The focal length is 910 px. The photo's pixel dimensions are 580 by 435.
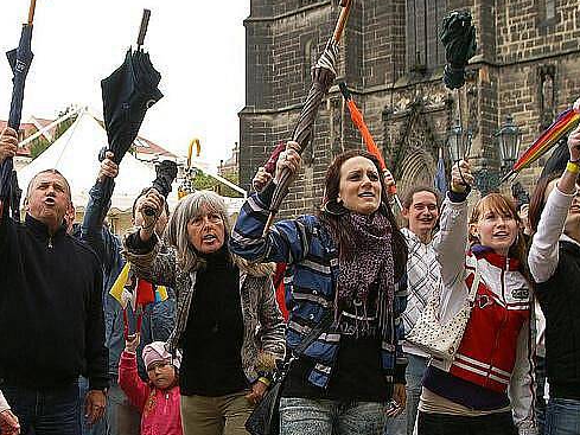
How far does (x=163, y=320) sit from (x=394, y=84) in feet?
82.1

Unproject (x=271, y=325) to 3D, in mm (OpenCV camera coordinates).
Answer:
(-93, 524, 4417)

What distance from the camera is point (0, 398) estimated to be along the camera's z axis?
392 centimetres

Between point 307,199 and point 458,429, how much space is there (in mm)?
27448

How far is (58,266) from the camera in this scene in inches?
181

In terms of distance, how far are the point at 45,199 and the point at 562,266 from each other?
2553 millimetres

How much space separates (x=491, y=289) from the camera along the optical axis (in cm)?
445

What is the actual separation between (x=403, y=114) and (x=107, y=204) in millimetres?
25210

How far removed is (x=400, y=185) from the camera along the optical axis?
96.0 ft

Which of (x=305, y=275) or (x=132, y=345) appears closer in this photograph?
(x=305, y=275)

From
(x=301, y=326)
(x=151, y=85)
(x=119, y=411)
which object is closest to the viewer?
(x=301, y=326)

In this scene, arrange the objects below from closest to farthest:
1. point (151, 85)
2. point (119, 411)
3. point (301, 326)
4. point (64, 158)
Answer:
point (301, 326) < point (151, 85) < point (119, 411) < point (64, 158)

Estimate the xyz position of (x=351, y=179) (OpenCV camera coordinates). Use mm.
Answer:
(274, -169, 4068)

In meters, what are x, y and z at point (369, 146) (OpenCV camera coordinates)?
(0.47, -0.42, 5.38)

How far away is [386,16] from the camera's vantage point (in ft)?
101

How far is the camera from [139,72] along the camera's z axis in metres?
4.63

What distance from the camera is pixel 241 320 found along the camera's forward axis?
14.4ft

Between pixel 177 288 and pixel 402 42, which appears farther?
pixel 402 42

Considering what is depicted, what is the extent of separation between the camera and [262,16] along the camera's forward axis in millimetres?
34284

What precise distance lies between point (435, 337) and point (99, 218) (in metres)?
1.96

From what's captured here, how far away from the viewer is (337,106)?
100ft

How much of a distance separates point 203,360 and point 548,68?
77.6 ft

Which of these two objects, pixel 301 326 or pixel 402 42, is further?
pixel 402 42
